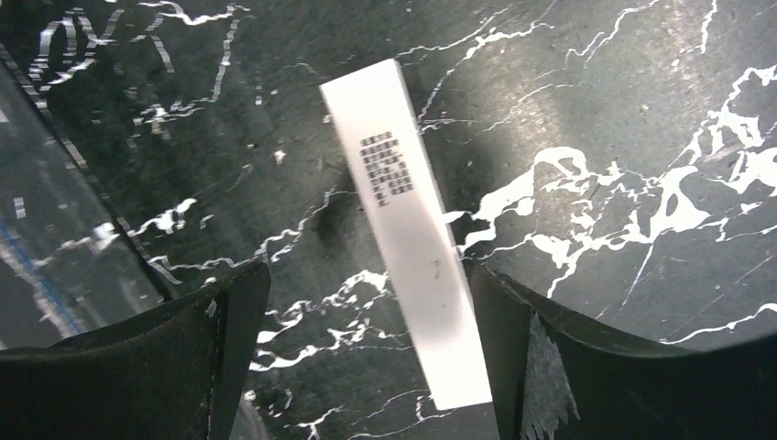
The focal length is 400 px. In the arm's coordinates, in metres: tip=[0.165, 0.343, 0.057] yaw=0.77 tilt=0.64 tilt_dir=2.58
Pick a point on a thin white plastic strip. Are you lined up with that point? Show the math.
Thin white plastic strip: pixel (365, 96)
Going straight down, the gripper lands at: (376, 255)
Offset right in the image ≈ -0.004 m
Offset up in the image ≈ 0.064 m
Image right, in the arm's axes = (cos(yaw), sin(yaw)) = (cos(0.77), sin(0.77)) = (0.718, 0.696)
Image up, in the arm's axes = (-sin(yaw), cos(yaw)) = (-0.696, 0.718)
Move = offset right * image right + offset up * image up = -0.004 * (0.718, 0.696) + 0.064 * (-0.696, 0.718) = (-0.047, 0.043) m
Goal = tip + move = (0.165, 0.343) + (-0.047, 0.043) = (0.118, 0.386) m
Length of the move = sqrt((-0.047)^2 + 0.043^2) = 0.064 m
Lined up (within 0.02 m)? 0.064 >= 0.02, so no
